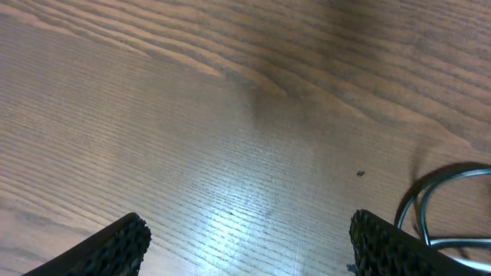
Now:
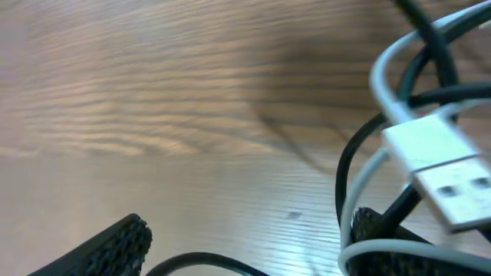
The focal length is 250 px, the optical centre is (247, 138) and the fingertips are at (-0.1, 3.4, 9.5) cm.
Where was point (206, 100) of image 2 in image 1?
[313, 49]
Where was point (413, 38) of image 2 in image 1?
out of view
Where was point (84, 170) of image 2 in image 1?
[136, 73]
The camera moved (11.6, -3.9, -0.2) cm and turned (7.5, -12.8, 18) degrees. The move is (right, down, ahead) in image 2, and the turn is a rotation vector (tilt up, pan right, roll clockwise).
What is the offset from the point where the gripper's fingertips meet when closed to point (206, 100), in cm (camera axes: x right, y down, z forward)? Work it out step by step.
In image 1: (313, 49)
Lens distortion: small
Without the rotation = (313, 49) rotated by (-7.5, 12.8, -18) degrees = (344, 54)
Parallax in x = 344 - 206 = 138 px
Pixels from centre = 344 - 247 = 97 px
Depth = (focal length * move right - pixels from centre * move ahead) / parallax = (250 * 11.6 - 97 * (-0.2)) / 138 = (2900 - (-19.4)) / 138 = 2919.4 / 138 = 21.2 cm
Right of the camera = (x - centre x) * depth / focal length = (206 - 247) * 21.2 / 250 = -3.5 cm
Down from the camera = (y - centre y) * depth / focal length = (100 - 138) * 21.2 / 250 = -3.2 cm
Offset = (right, down, depth) - fingertips = (-3.5, -3.2, 21.2) - (-0.1, 3.4, 9.5) = (-3.4, -6.6, 11.7) cm
Between the fingers? no
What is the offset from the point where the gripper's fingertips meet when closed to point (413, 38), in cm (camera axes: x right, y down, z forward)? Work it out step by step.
In image 1: out of view, so can't triangulate
Depth by eye: about 15.3 cm
Right of the camera: about 10.3 cm
Down from the camera: about -6.2 cm
Offset = (right, down, depth) - fingertips = (10.3, -6.2, 15.3) - (-0.1, 3.4, 9.5) = (10.4, -9.6, 5.8) cm
Between the fingers? no
